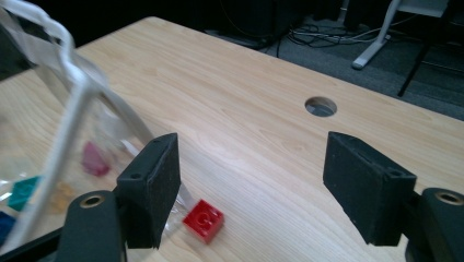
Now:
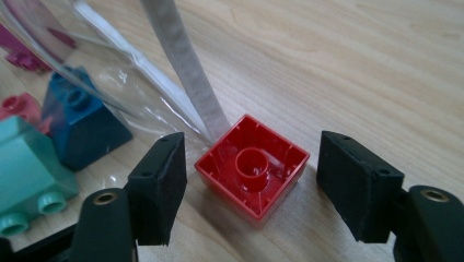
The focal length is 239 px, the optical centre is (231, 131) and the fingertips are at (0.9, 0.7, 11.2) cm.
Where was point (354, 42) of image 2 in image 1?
[255, 153]
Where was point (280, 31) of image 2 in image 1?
[222, 148]
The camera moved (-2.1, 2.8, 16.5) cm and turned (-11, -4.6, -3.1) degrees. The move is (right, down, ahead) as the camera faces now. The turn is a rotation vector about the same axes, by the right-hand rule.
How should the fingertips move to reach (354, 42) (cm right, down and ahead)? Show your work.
In image 1: (255, 153)
Lens distortion: small
With the camera's turn undone = (255, 153) rotated by (11, 4.6, 3.1) degrees = (275, 109)
Parallax in x = 275 - 354 = -79 px
Pixels from centre = 275 - 231 = 44 px
Depth = (focal length × move right - pixels from centre × move ahead) / parallax = (239 × (-2.1) - 44 × 16.5) / (-79) = (-501.9 - 726) / (-79) = -1227.9 / (-79) = 15.5 cm
Right of the camera = (x - centre x) × depth / focal length = (354 - 231) × 15.5 / 239 = 8.0 cm
Down from the camera = (y - centre y) × depth / focal length = (42 - 131) × 15.5 / 239 = -5.8 cm
Offset = (right, down, depth) - fingertips = (8.0, -5.8, 15.5) - (0.9, 0.7, 11.2) = (7.1, -6.5, 4.3) cm
Is that point where the fingertips would close? no
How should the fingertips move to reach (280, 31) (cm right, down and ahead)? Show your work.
In image 1: (222, 148)
Lens distortion: small
With the camera's turn undone = (222, 148) rotated by (11, 4.6, 3.1) degrees = (242, 102)
Parallax in y = 102 - 31 = 71 px
Pixels from centre = 102 - 131 = -29 px
Depth = (focal length × move down - pixels from centre × move ahead) / parallax = (239 × 2.8 - (-29) × 16.5) / 71 = (669.2 - (-478.5)) / 71 = 1147.7 / 71 = 16.2 cm
Right of the camera = (x - centre x) × depth / focal length = (280 - 231) × 16.2 / 239 = 3.3 cm
Down from the camera = (y - centre y) × depth / focal length = (31 - 131) × 16.2 / 239 = -6.8 cm
Offset = (right, down, depth) - fingertips = (3.3, -6.8, 16.2) - (0.9, 0.7, 11.2) = (2.4, -7.5, 5.0) cm
Is that point where the fingertips would close? no
